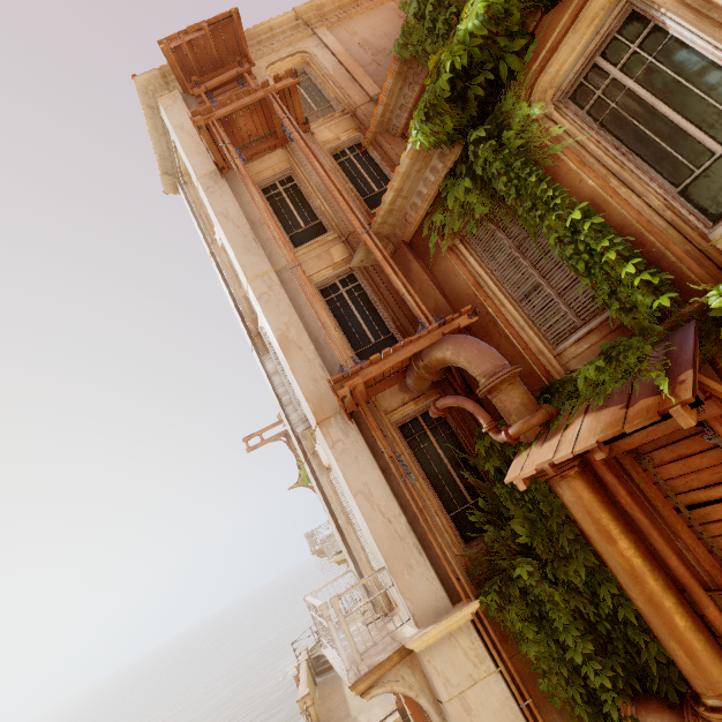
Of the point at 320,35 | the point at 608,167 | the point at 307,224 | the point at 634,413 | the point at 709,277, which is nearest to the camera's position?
the point at 634,413

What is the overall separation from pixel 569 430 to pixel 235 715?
71.0 meters

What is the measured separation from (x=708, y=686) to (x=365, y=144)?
39.7ft

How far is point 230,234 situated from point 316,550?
60.0 feet

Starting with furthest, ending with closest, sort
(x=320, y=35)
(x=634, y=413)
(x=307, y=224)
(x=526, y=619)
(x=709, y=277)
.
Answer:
(x=320, y=35)
(x=307, y=224)
(x=526, y=619)
(x=709, y=277)
(x=634, y=413)

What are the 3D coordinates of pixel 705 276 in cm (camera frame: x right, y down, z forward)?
(373, -92, 403)

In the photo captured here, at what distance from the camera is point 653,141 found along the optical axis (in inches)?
175

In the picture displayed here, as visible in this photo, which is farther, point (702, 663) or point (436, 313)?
point (436, 313)

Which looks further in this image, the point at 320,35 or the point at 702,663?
the point at 320,35

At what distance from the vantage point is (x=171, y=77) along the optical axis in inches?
453

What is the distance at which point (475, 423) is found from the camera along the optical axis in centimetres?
717

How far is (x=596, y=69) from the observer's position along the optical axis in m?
4.72

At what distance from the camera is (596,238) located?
4621 mm

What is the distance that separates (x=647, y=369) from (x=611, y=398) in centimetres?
47

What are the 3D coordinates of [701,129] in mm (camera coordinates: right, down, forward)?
(3748, -2543, 4090)

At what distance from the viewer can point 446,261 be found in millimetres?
6789

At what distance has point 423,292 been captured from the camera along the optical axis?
7129 millimetres

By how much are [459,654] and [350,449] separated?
3615mm

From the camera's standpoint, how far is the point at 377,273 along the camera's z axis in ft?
28.1

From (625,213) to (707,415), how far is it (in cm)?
249

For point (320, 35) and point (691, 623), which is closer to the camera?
point (691, 623)

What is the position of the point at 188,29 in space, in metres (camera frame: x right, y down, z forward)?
(-4.63, -8.90, 9.91)

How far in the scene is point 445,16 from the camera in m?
7.68
